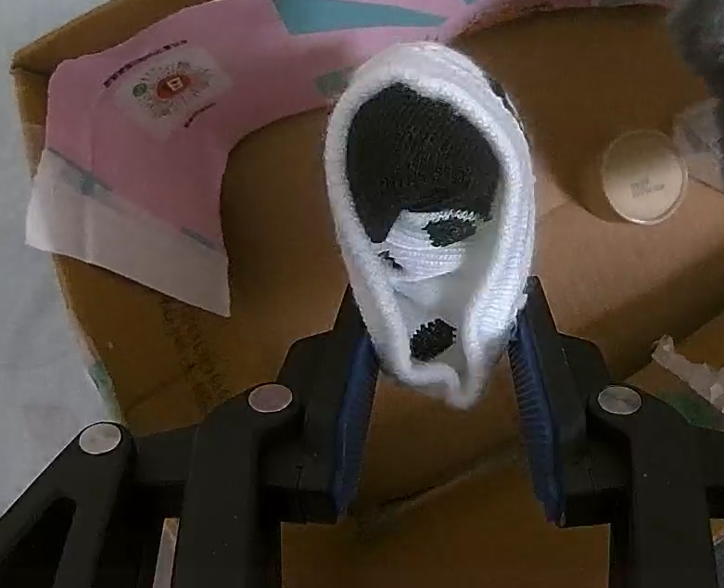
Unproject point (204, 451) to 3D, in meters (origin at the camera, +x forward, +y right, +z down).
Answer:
(0.074, -0.022, 0.022)

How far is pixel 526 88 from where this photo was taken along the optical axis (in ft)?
0.707

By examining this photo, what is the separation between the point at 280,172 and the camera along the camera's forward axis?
0.224 metres

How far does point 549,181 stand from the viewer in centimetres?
21.6

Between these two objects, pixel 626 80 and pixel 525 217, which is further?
pixel 626 80

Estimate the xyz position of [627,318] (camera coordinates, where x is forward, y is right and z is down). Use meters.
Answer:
(0.219, 0.109, 0.013)

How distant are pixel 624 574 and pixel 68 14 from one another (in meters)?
0.255

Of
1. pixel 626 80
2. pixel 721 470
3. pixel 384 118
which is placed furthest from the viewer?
pixel 626 80

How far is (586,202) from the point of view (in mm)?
215

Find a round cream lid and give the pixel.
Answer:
(642, 175)

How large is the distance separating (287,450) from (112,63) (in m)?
0.114

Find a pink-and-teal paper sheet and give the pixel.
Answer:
[298, 18]

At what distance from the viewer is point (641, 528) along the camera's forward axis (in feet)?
0.184

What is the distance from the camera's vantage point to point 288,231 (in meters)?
0.225

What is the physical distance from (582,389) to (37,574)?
0.084 metres

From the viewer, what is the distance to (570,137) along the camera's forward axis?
215mm

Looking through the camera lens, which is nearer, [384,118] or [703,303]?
[384,118]

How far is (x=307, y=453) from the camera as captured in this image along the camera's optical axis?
0.079 m

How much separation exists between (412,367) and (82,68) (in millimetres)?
111

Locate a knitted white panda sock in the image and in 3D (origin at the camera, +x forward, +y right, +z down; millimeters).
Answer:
(437, 175), at (97, 13, -21)
